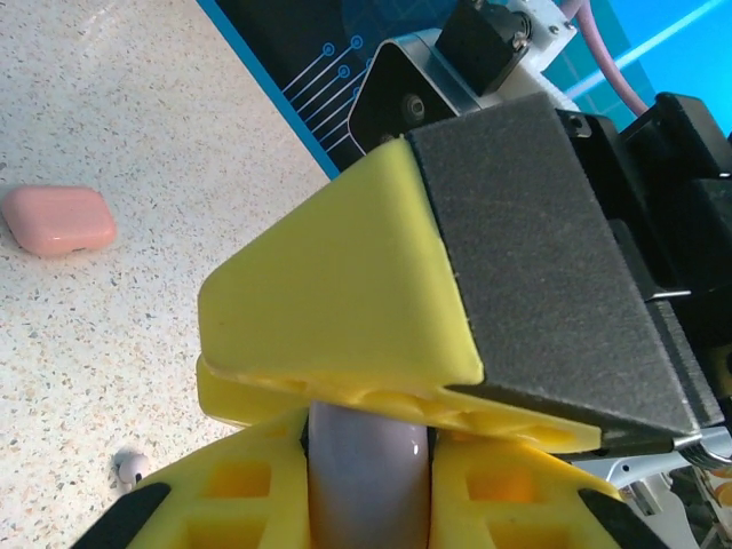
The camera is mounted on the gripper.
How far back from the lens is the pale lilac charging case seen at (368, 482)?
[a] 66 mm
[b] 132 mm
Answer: [a] 66 mm
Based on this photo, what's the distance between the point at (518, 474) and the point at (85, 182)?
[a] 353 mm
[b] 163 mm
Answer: [a] 353 mm
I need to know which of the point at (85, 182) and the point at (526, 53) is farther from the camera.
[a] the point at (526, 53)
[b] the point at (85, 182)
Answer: [b] the point at (85, 182)
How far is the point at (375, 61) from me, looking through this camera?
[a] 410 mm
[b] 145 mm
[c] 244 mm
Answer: [b] 145 mm
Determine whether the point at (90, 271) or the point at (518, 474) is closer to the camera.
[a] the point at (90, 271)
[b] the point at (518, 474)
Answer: [b] the point at (518, 474)
